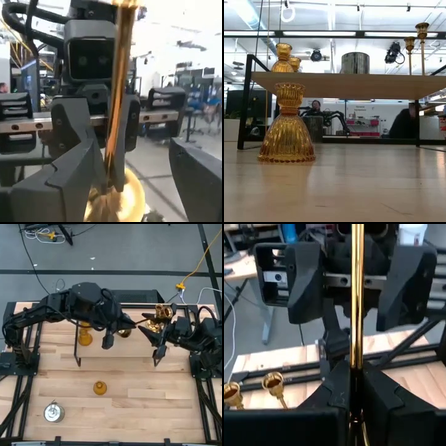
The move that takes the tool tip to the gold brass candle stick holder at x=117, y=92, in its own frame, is 1 cm left, 3 cm up and 0 cm back.
